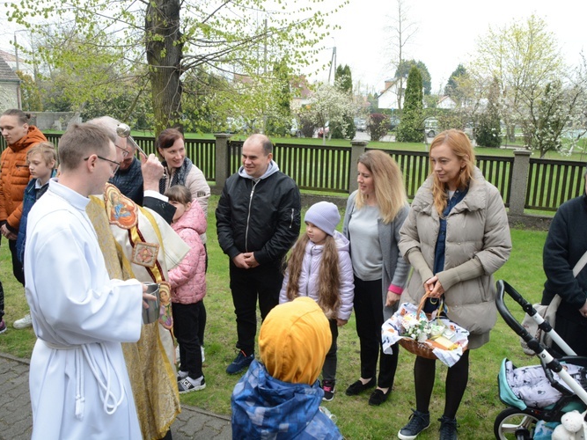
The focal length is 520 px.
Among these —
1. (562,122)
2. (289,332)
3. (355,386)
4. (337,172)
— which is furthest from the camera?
(562,122)

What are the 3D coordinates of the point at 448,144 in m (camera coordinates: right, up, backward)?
(0.99, 0.48, -3.29)

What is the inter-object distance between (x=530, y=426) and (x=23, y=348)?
428cm

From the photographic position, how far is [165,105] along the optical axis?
10.1m

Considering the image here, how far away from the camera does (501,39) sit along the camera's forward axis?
25.5 m

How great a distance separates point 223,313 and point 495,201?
11.0 ft

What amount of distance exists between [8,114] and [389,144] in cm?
2402

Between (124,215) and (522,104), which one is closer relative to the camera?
(124,215)

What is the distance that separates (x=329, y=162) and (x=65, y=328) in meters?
10.3

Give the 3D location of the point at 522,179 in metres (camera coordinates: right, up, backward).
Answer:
(4.57, 0.82, -10.31)

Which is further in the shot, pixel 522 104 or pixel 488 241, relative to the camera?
pixel 522 104

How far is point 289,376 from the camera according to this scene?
2035mm

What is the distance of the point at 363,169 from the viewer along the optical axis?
381 centimetres

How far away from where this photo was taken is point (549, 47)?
2396cm

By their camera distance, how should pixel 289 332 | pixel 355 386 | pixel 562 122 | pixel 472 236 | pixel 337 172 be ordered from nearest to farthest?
pixel 289 332
pixel 472 236
pixel 355 386
pixel 337 172
pixel 562 122

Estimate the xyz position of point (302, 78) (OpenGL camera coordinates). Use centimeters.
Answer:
(18, 288, -1057)

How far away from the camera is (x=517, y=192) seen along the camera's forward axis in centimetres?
1036

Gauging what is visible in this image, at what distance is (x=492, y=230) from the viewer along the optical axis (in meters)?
3.27

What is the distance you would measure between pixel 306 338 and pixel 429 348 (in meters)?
1.23

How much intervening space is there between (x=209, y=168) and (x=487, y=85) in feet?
66.3

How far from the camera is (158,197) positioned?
3.13 m

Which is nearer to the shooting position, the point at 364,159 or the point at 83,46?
the point at 364,159

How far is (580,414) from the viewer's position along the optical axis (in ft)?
9.25
